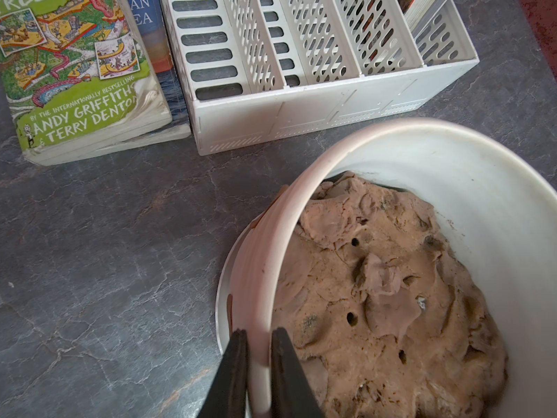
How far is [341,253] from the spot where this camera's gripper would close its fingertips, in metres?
0.087

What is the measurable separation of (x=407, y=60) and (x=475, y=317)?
247mm

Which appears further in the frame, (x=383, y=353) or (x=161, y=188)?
(x=161, y=188)

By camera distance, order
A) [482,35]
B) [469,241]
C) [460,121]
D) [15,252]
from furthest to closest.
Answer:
[482,35] > [460,121] > [15,252] > [469,241]

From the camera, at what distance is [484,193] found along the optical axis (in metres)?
0.154

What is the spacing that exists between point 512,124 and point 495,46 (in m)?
0.143

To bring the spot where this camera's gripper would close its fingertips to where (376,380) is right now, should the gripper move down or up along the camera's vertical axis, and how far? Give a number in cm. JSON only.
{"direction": "down", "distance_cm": 4.9}

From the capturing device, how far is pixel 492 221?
0.161 m

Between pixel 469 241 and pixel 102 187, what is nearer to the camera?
pixel 469 241

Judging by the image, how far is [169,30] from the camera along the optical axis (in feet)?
0.829

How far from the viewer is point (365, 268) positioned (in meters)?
0.160

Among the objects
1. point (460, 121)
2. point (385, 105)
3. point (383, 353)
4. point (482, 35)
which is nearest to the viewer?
point (383, 353)

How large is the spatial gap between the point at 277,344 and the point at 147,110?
0.218 meters

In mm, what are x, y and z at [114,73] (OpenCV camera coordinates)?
(-157, -121, 211)

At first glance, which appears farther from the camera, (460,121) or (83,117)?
(460,121)

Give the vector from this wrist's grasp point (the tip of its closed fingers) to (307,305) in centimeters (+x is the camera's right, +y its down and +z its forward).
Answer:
(2.5, 0.6, 5.3)

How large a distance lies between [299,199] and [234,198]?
18.5 centimetres

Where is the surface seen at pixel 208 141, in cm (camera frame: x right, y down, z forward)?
(-7.5, -6.6, 24.1)

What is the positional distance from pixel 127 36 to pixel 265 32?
13.4 cm

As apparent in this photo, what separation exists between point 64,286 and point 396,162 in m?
0.296

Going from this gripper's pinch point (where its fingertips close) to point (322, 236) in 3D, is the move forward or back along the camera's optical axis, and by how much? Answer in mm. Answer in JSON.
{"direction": "forward", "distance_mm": 63}

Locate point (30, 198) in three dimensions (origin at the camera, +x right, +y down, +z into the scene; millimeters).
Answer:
(-244, -10, 210)

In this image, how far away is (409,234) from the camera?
6.74 inches

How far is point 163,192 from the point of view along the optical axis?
0.246m

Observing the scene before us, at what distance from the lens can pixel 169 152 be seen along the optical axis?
0.838ft

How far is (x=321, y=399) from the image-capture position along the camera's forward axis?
140 mm

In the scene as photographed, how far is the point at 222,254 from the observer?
25.2cm
